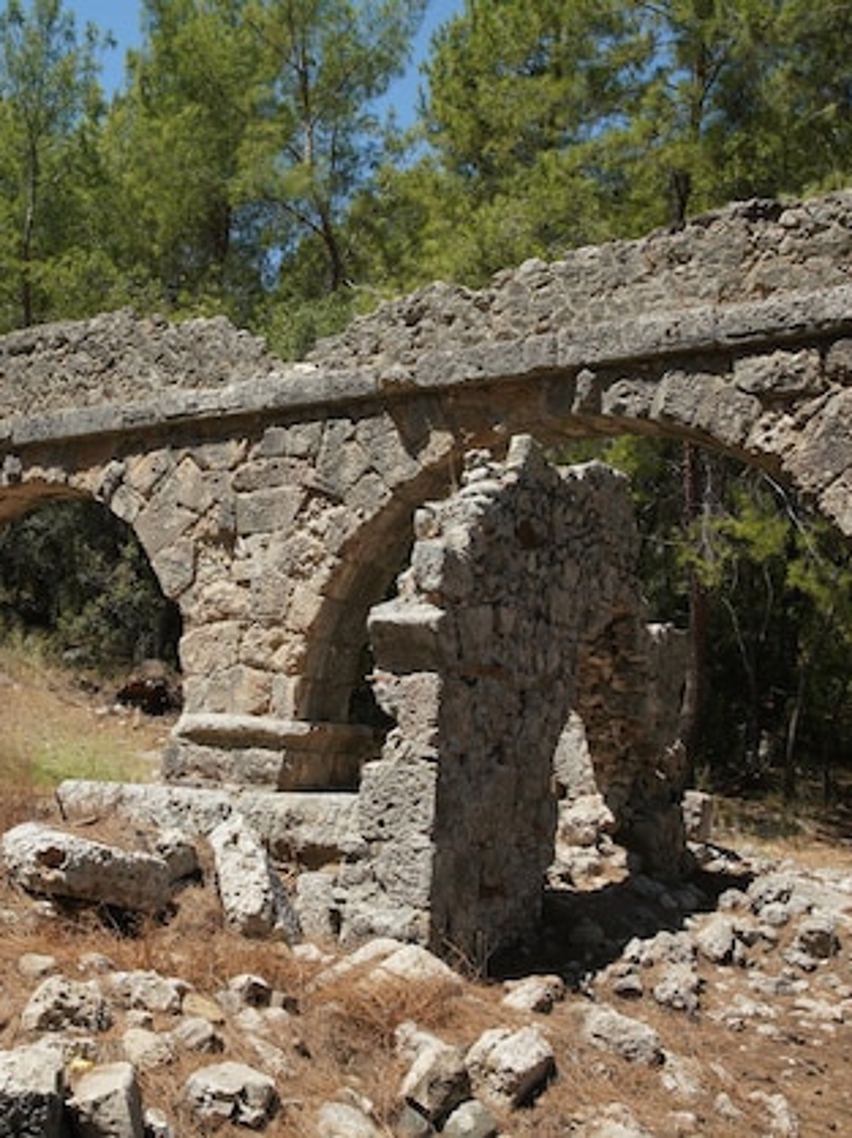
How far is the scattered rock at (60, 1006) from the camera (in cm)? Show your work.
Edges: (21, 1013), (110, 1012)
Physical size ≈ 26.8 cm
Apparent size = sqrt((110 - 21)^2 + (1013 - 1012)^2) = 89 px
Focal length ≈ 1300 px
Depth = focal length * physical size / apparent size = 1300 * 26.8 / 89 = 391.5 cm
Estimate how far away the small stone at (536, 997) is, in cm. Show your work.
Edges: (503, 995), (562, 995)
Physical size ≈ 22.9 cm
Apparent size = 562 - 503 = 59 px
Depth = focal length * physical size / apparent size = 1300 * 22.9 / 59 = 504.6 cm
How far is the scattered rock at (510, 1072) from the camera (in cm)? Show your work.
Edges: (466, 1065), (556, 1065)
Physical size ≈ 28.3 cm
Apparent size = 556 - 466 = 90 px
Depth = focal length * physical size / apparent size = 1300 * 28.3 / 90 = 408.8 cm
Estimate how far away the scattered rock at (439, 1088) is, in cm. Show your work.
Edges: (459, 1051), (412, 1108)
Physical size ≈ 22.0 cm
Apparent size = sqrt((459 - 412)^2 + (1108 - 1051)^2) = 74 px
Depth = focal length * physical size / apparent size = 1300 * 22.0 / 74 = 386.5 cm
